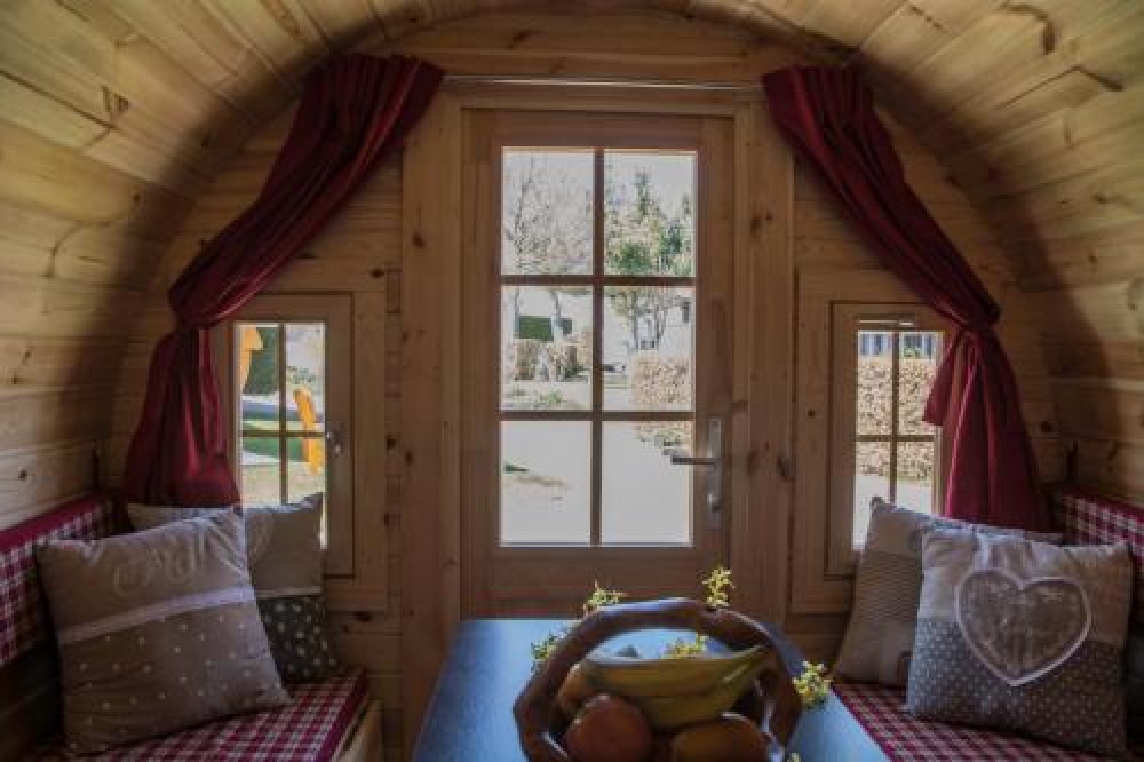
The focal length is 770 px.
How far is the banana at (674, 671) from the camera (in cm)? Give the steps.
Edge pixels: (583, 672), (763, 664)
Real size ≈ 26.5 cm
Size in the image = √((763 − 583)² + (672 − 664)²) = 180 px
Distance = focal length × real size ÷ size in the image = 770 × 26.5 ÷ 180 = 113.4 cm
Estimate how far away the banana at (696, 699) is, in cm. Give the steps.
Edge pixels: (644, 710), (763, 668)
Real size ≈ 18.6 cm
Size in the image = √((763 − 644)² + (710 − 668)²) = 126 px
Distance = focal length × real size ÷ size in the image = 770 × 18.6 ÷ 126 = 113.7 cm
